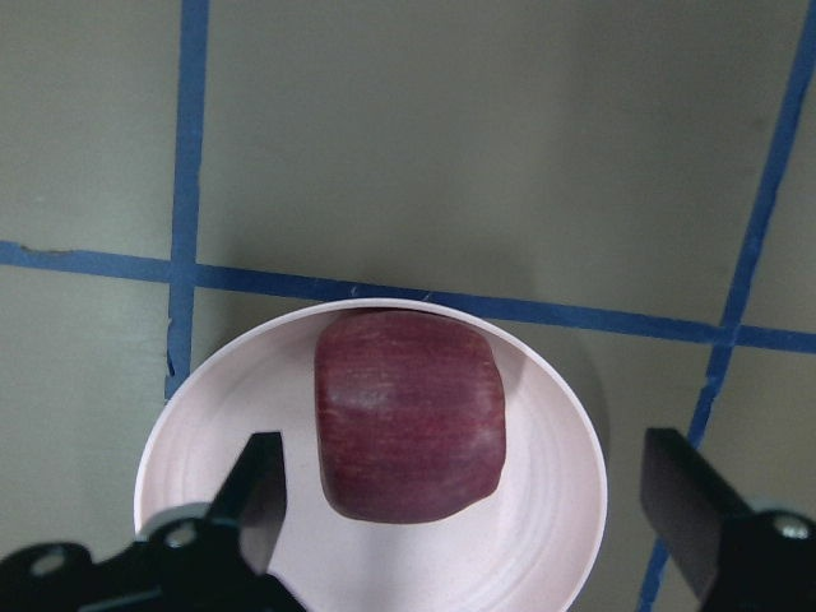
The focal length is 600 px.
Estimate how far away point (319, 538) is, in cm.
28.0
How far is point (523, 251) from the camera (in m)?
0.252
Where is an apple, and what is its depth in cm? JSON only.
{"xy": [409, 392], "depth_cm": 18.8}
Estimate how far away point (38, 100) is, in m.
0.223
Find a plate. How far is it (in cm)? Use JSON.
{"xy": [517, 551], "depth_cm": 28.7}
